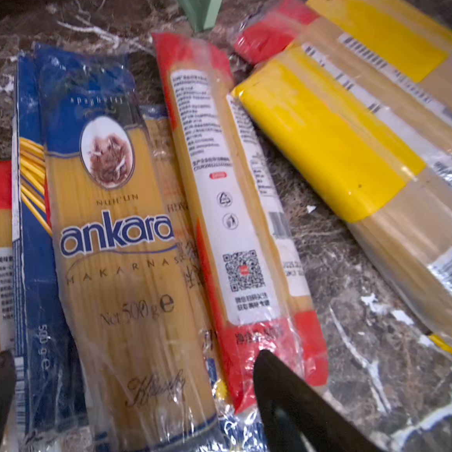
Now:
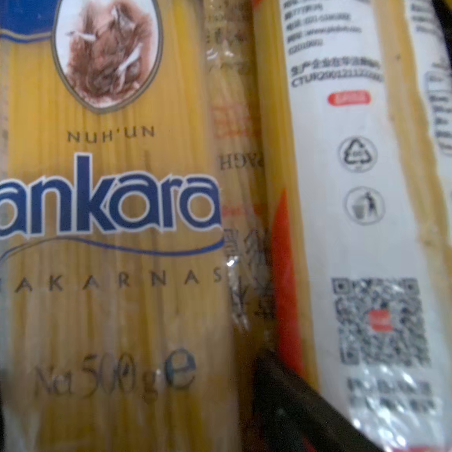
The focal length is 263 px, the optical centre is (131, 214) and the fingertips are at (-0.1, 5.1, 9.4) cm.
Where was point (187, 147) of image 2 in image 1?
[153, 202]
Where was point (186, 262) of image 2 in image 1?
[161, 255]
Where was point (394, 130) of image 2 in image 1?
[239, 187]
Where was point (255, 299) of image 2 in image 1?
[193, 275]
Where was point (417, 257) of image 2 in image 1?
[254, 240]
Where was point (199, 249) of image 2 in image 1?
[166, 249]
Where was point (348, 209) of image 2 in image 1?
[224, 224]
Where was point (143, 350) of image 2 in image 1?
[148, 297]
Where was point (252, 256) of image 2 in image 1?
[190, 255]
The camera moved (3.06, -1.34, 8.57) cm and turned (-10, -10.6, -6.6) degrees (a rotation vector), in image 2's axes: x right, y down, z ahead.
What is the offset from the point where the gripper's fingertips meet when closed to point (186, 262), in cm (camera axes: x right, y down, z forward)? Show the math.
Same point in image 1: (161, 255)
Lens distortion: small
With the camera's turn undone = (161, 255) rotated by (10, 10.6, 6.6) degrees = (209, 216)
Disparity in y = 216 - 262 = -46 px
Pixels from centre = 216 - 214 = 2 px
Depth = (focal length · move down - pixels from centre · move ahead) / disparity = (263 · (-1.34) - 2 · 8.57) / (-46) = (-352.42 - 17.14) / (-46) = -369.56 / (-46) = 8.0 cm
Right of the camera = (x - centre x) · depth / focal length = (186 - 131) · 8.0 / 263 = 1.7 cm
Down from the camera = (y - centre y) · depth / focal length = (262 - 214) · 8.0 / 263 = 1.5 cm
From the fingertips = (right, down, depth) - fingertips = (1.7, 1.5, 8.0) - (-0.1, 5.1, 9.4) = (1.8, -3.6, -1.4) cm
Between the fingers? no
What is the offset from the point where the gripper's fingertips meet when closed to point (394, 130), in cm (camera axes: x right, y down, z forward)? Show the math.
Same point in image 1: (239, 187)
Lens distortion: small
With the camera's turn undone = (239, 187) rotated by (10, 10.6, 6.6) degrees = (312, 151)
Disparity in x = 312 - 394 = -82 px
Pixels from centre = 312 - 131 = 181 px
Depth = (focal length · move right - pixels from centre · move ahead) / disparity = (263 · 3.06 - 181 · 8.57) / (-82) = (804.78 - 1551.17) / (-82) = -746.39 / (-82) = 9.1 cm
Right of the camera ≈ 9.1 cm
Down from the camera ≈ -2.7 cm
From the fingertips = (right, down, depth) - fingertips = (9.1, -2.7, 9.1) - (-0.1, 5.1, 9.4) = (9.2, -7.8, -0.3) cm
Between the fingers? no
